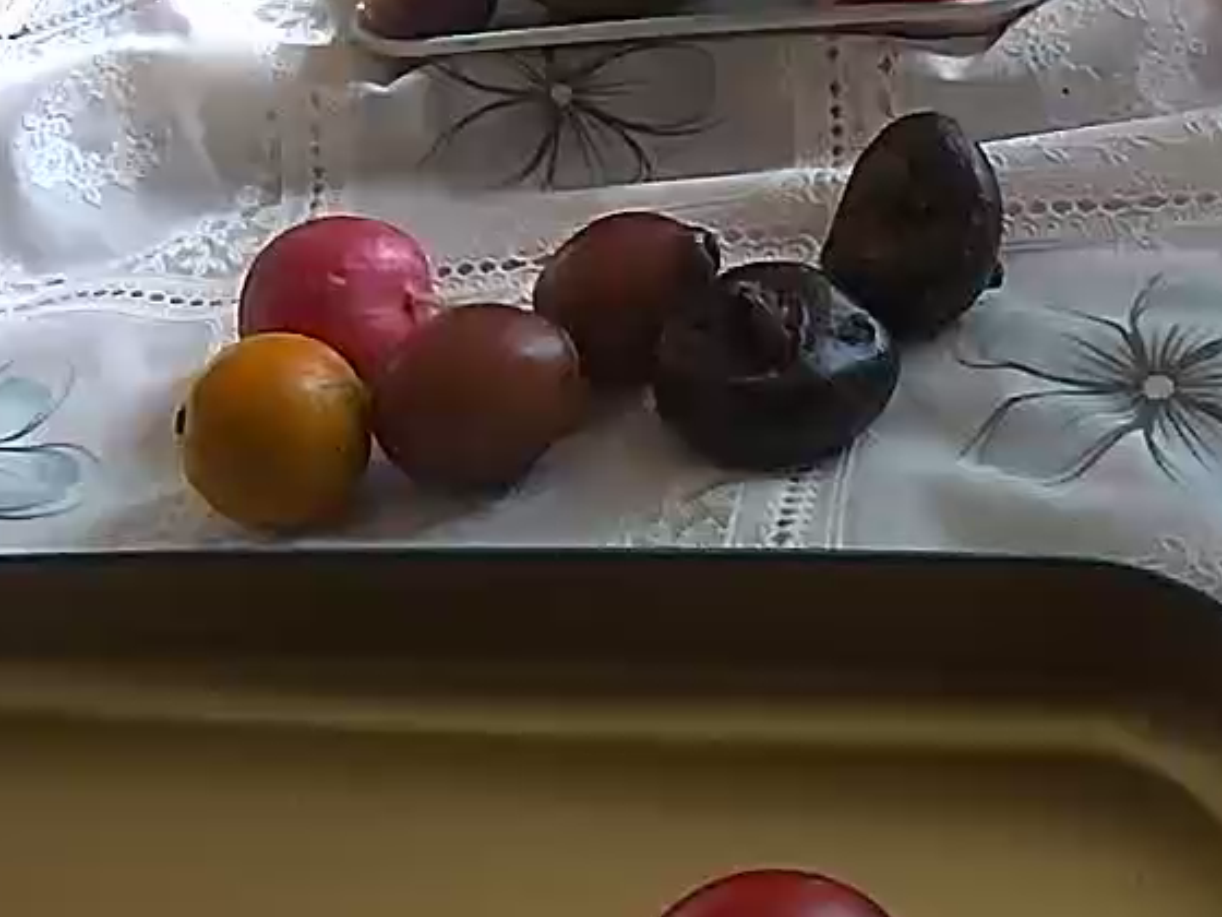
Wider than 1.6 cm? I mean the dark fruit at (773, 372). yes
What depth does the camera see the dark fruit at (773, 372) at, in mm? 286 mm
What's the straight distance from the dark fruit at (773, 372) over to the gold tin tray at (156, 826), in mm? 133 mm
